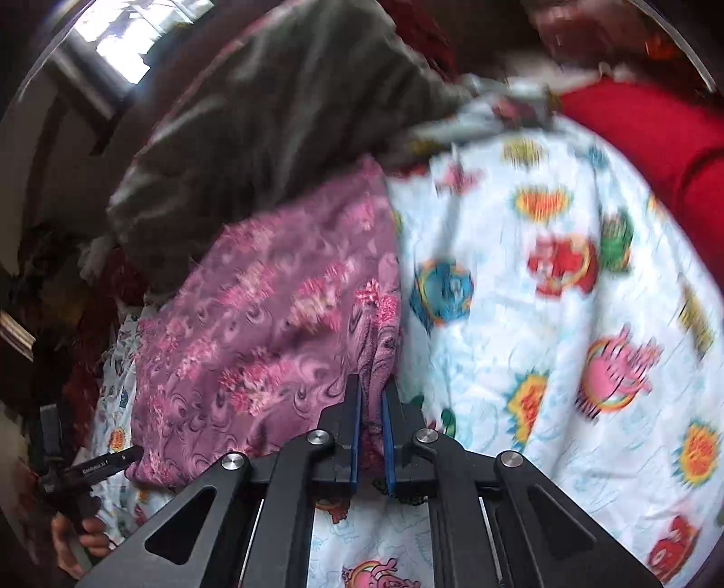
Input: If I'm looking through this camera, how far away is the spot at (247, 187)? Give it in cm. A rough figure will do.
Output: I'd say 34 cm.
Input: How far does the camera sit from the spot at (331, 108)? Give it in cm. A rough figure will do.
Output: I'd estimate 26 cm.
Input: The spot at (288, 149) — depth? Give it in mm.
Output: It's 292 mm away.
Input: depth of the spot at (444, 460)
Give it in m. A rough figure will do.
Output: Roughly 0.07 m from the viewpoint.
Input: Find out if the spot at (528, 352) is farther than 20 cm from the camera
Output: Nope.
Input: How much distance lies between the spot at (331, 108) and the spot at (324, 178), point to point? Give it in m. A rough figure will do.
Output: approx 0.09 m
